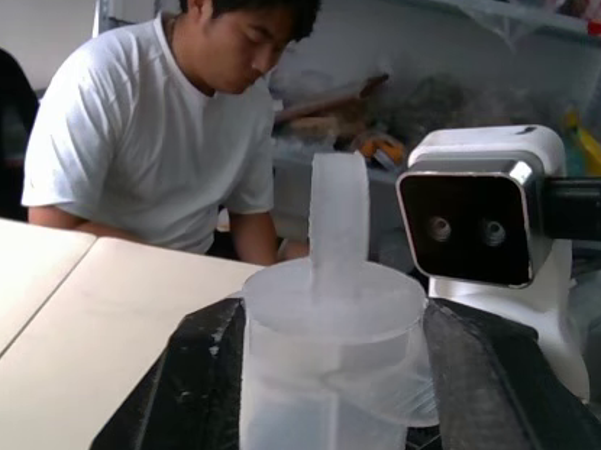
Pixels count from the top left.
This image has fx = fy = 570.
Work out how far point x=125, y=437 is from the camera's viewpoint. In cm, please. It's 6.4 cm away.
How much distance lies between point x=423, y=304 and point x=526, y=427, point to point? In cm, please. About 5.7 cm, straight-line.
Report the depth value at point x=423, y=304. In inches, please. I'd say 4.7 in.
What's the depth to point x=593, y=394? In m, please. It's about 0.249 m away.
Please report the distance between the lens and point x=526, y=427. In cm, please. Somewhere near 6.3 cm.
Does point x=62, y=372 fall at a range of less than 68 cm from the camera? yes
